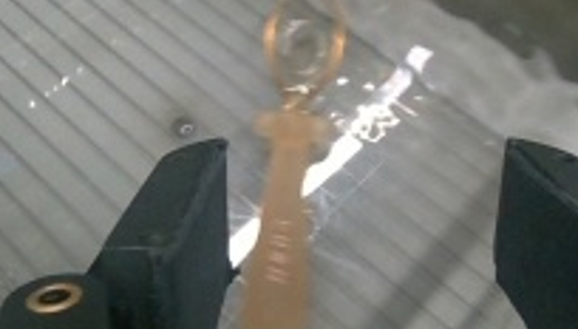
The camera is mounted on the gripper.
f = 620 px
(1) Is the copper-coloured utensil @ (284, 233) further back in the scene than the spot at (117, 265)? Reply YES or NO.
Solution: YES
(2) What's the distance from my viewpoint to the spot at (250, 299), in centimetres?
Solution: About 19cm.
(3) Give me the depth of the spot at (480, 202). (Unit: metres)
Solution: Around 0.21m.
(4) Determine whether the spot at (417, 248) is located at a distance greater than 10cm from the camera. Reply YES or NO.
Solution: YES
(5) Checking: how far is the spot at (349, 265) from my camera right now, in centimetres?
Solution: 20cm or so.
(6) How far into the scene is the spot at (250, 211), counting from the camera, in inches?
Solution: That's 8in.
